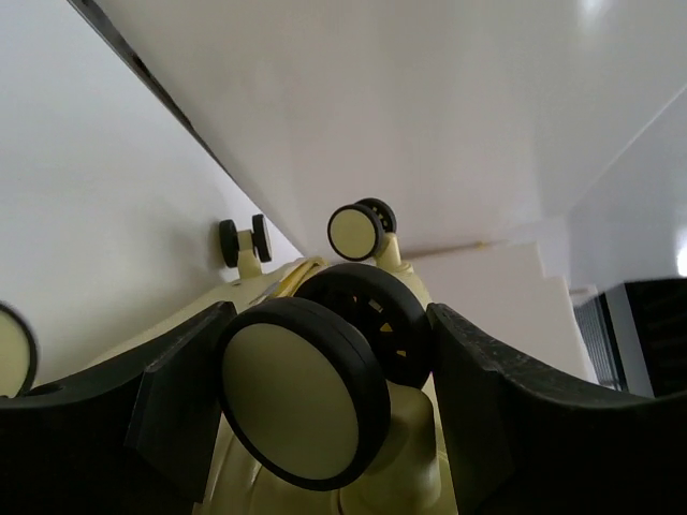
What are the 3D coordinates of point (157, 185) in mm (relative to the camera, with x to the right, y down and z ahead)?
(-164, -68, 363)

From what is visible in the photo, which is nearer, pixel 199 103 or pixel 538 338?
pixel 199 103

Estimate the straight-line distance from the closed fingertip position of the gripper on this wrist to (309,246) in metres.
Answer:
0.685

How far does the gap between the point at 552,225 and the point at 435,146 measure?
419mm

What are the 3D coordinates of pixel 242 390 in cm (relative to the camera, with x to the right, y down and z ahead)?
(-2.9, 3.5, 11.7)

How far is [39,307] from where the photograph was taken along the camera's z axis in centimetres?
23.3

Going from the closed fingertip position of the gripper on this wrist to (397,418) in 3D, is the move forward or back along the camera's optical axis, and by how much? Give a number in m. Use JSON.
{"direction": "back", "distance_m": 0.030}

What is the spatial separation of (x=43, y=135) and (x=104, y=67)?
0.095 metres

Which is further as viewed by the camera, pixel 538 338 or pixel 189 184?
pixel 538 338

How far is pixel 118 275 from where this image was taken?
0.301 meters

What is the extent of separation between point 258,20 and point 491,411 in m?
0.365

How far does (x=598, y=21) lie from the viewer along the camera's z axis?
36.8cm

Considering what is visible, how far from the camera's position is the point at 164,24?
1.112 ft

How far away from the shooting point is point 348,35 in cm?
36.4

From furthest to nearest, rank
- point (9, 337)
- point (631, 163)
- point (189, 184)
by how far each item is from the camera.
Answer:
point (631, 163)
point (189, 184)
point (9, 337)

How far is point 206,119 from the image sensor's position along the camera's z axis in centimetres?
45.4

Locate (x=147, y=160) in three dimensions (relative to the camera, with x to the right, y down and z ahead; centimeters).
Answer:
(-16.8, -8.7, 35.2)

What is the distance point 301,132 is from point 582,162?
16.26 inches

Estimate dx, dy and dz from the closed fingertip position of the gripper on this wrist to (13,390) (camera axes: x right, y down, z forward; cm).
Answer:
(-16.3, 4.8, 6.1)

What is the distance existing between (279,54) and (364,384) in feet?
1.179

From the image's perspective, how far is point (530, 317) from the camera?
81.0 centimetres

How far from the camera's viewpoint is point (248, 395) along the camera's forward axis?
0.116 m

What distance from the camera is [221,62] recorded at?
0.383m

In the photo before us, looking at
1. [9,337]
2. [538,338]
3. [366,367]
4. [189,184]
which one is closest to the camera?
[366,367]

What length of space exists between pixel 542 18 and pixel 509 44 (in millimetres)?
33

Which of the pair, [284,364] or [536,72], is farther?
[536,72]

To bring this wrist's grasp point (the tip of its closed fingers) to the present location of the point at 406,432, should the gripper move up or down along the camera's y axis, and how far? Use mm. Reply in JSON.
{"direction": "down", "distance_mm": 32}
